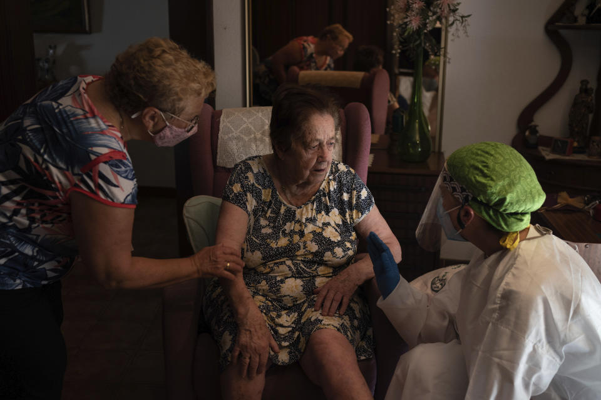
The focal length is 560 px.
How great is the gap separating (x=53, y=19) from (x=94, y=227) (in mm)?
3914

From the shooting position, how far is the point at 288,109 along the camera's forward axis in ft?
5.76

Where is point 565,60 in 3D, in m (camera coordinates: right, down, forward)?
(1.33, -0.70, 2.79)

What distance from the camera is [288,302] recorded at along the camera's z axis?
1.78 meters

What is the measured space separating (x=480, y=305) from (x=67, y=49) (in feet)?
13.9

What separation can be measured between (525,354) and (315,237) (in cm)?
77

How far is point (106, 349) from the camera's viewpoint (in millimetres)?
2551

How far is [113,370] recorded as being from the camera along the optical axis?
2.39 metres

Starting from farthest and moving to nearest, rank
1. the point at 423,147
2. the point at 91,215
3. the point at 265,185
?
the point at 423,147
the point at 265,185
the point at 91,215

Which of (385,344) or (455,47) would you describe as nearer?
(385,344)

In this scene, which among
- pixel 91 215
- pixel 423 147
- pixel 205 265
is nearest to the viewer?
pixel 91 215

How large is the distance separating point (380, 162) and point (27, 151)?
70.4 inches

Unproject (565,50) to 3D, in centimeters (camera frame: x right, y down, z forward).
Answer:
(132, -75, 278)

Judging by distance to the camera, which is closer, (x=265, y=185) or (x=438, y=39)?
(x=265, y=185)

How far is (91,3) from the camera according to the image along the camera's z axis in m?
4.50

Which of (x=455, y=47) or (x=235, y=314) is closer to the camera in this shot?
(x=235, y=314)

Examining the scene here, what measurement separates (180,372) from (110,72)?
86 cm

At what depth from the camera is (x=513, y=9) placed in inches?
109

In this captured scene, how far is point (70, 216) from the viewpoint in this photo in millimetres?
1300

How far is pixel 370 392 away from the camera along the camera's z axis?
1604mm

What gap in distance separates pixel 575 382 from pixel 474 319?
0.26m

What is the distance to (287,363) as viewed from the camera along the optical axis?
163 cm

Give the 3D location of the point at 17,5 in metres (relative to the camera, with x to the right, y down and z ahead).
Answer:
(-1.07, -0.73, 2.10)
